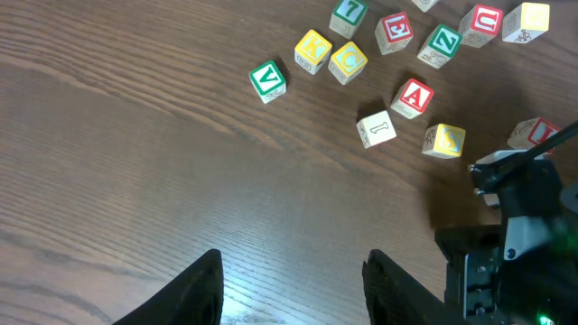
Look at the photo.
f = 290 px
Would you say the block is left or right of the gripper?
right
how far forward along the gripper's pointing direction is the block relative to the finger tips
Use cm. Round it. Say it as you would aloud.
twenty-four centimetres
